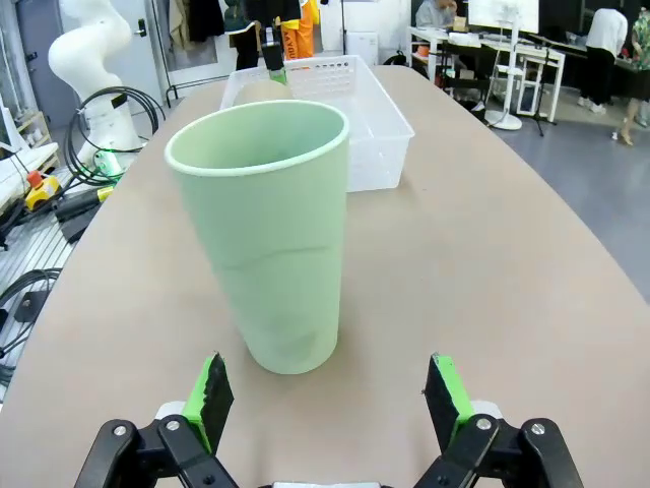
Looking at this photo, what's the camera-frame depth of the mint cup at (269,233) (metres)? 0.15 m.
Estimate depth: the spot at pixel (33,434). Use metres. 0.19 m.
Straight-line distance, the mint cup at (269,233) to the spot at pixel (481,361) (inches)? 7 in.
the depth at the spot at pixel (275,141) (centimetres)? 20 cm.
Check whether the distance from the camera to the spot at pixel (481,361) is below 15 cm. No.
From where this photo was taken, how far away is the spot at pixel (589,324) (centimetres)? 25 cm.
